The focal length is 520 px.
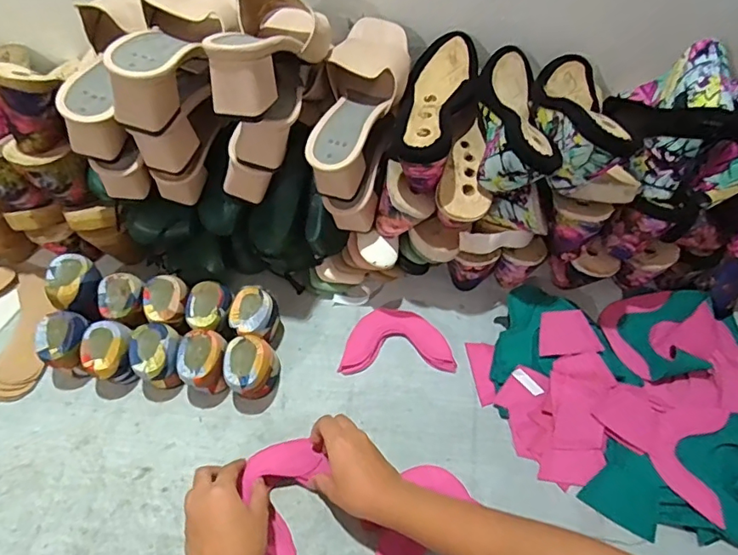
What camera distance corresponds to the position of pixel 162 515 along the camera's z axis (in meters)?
0.530

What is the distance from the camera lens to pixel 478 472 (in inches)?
22.38

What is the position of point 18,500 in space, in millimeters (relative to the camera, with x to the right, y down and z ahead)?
(-362, 230, 534)

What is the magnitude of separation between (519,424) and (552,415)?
0.038 metres

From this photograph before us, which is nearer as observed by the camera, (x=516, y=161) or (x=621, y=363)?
(x=516, y=161)

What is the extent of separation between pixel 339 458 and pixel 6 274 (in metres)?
0.494

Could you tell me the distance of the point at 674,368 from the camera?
624mm

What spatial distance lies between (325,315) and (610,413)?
35.8 cm

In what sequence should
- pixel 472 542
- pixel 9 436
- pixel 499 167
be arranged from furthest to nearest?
pixel 9 436 → pixel 499 167 → pixel 472 542

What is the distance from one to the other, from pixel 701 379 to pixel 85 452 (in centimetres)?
71.0

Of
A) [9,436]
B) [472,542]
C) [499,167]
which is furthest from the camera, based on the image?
[9,436]

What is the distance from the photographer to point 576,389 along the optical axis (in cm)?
59.6

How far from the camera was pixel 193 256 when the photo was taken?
0.654 m

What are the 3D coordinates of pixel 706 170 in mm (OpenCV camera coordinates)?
(366, -116, 561)

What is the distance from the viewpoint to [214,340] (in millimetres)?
574

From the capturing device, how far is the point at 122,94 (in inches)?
17.50

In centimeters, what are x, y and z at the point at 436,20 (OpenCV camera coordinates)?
(8.2, -31.0, 62.5)

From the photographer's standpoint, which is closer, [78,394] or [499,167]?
[499,167]

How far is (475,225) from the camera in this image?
0.637 metres

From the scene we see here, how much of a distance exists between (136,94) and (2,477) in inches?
16.71

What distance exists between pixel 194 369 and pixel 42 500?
0.653 feet

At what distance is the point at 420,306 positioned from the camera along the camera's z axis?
2.241 feet
